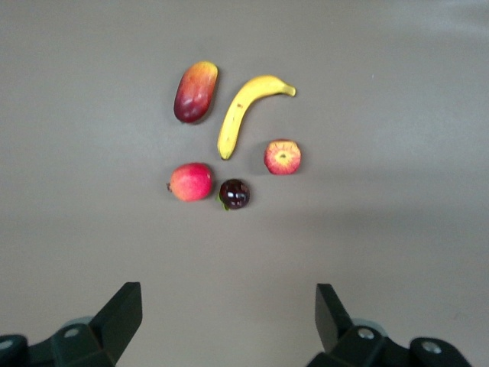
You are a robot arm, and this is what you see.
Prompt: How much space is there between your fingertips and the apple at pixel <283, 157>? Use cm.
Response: 39.6cm

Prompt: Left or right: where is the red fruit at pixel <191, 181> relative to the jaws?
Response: left

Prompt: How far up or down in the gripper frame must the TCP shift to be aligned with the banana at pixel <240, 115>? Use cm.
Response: up 16.2cm

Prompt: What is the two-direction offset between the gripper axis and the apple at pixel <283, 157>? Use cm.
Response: right 7.5cm; up 8.3cm

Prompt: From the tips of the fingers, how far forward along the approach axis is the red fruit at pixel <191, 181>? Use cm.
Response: 38.6cm

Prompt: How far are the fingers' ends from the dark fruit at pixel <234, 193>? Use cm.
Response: 39.8cm

